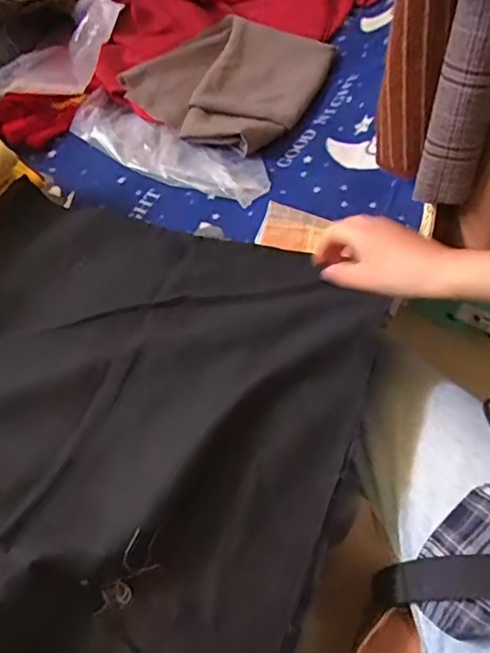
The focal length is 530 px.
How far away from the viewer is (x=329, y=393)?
0.504 m

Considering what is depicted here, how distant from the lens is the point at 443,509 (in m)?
0.455

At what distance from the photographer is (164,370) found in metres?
0.498

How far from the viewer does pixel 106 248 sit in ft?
2.005

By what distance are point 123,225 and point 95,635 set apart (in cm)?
41.8

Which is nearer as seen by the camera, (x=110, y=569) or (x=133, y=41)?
(x=110, y=569)

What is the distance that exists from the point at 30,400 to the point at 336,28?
0.853 m

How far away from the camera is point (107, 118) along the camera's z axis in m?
0.815

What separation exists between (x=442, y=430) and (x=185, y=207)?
1.446 ft

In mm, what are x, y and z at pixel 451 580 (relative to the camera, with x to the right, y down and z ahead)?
(161, 199, 412)

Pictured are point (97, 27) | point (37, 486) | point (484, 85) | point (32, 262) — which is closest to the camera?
point (37, 486)

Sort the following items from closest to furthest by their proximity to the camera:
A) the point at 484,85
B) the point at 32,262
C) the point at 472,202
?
1. the point at 484,85
2. the point at 32,262
3. the point at 472,202

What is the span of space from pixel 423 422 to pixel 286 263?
0.759 feet

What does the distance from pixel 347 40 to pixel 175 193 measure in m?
0.448

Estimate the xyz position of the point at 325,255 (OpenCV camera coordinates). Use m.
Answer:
(0.075, -0.066, 0.498)

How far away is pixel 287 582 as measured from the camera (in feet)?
1.385

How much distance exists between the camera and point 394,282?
0.433 metres

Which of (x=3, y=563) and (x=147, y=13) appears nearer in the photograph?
(x=3, y=563)

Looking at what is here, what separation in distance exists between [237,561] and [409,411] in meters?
0.218

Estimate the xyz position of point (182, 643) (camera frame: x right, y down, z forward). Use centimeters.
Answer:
(-4.7, 23.9, 39.7)

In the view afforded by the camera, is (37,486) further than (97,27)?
No

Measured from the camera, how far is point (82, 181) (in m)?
0.766

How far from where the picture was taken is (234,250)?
61.9 cm
